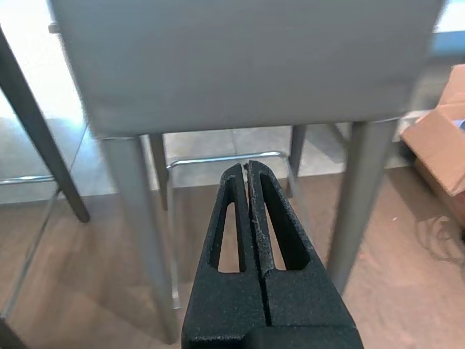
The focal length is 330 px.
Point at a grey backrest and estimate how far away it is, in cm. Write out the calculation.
Location: (187, 64)
Endpoints: (71, 68), (420, 68)
Apparent span = 420 - 71 = 349 px
Actual span ≈ 37.3 cm
Distance = focal length * actual span / apparent span = 330 * 37.3 / 349 = 35.3 cm
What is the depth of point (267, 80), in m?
0.35
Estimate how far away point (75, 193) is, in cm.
92.2
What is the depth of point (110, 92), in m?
0.35
